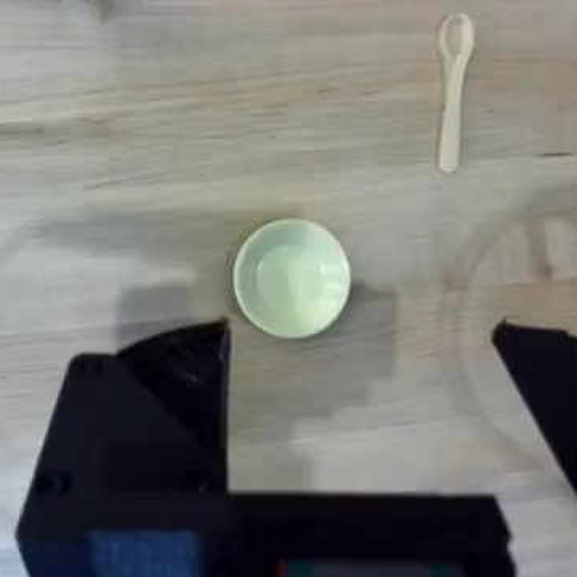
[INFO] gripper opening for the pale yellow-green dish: 8.0 cm.
